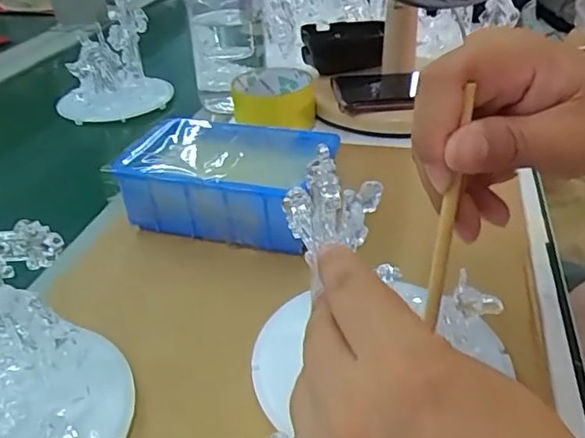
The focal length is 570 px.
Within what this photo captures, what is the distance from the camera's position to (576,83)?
214 millimetres

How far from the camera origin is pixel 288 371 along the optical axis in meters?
0.289

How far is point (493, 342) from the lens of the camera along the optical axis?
30.2cm

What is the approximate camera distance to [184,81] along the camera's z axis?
34.50 inches

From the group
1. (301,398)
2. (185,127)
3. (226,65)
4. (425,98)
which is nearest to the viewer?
(301,398)

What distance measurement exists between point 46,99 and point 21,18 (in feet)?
1.869

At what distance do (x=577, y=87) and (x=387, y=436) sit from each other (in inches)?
5.95

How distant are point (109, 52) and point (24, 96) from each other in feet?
0.519

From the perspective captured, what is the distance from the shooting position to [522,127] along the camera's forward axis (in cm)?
21.6

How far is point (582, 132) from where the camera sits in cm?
21.7

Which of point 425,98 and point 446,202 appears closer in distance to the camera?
point 425,98

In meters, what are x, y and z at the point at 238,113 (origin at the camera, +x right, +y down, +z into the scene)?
(-0.051, -0.101, 0.546)

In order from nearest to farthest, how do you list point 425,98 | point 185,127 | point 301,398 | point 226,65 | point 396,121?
point 301,398
point 425,98
point 185,127
point 396,121
point 226,65

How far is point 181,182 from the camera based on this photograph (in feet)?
1.252

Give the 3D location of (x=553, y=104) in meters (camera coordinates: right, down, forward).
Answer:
(0.100, -0.044, 0.219)

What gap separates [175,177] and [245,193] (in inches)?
1.98

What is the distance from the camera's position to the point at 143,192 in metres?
0.400

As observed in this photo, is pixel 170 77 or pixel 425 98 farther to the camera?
pixel 170 77

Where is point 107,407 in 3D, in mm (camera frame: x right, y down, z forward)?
(-90, 91, 278)

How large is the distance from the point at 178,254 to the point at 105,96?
1.045ft

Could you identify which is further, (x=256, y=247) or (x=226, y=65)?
(x=226, y=65)

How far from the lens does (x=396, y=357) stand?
0.151 m

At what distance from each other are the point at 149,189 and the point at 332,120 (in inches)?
9.41
